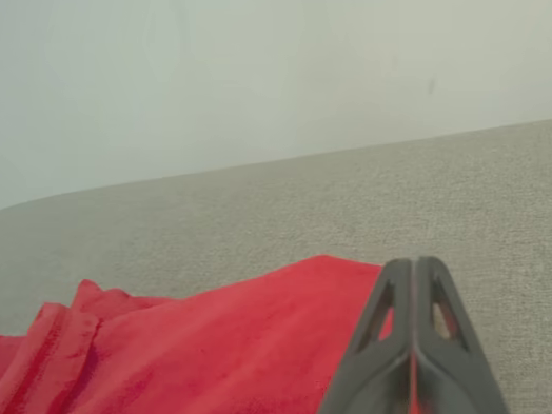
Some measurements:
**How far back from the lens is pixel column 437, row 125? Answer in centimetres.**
The camera is 58.8 centimetres from pixel column 437, row 125.

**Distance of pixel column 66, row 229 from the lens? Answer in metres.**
It's roughly 0.505 metres from the lens.

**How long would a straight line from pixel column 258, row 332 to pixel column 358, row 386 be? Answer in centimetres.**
It's about 13.0 centimetres.

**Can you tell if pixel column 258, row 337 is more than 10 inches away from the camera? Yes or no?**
No

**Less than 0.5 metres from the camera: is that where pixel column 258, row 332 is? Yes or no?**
Yes

